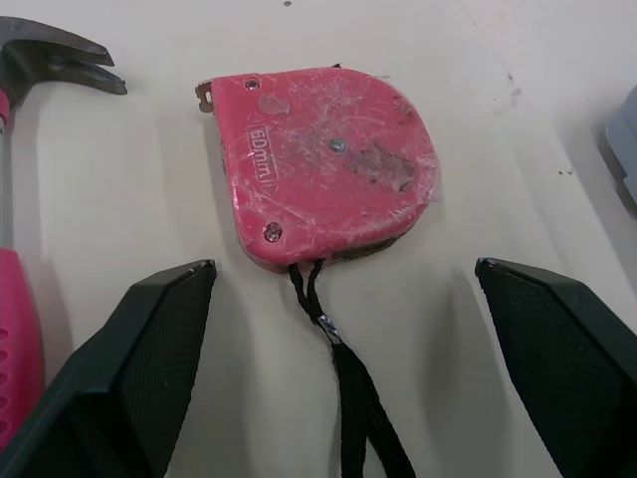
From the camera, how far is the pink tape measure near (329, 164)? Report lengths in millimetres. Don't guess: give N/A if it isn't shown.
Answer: 100
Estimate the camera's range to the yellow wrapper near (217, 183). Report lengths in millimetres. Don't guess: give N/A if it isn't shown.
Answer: N/A
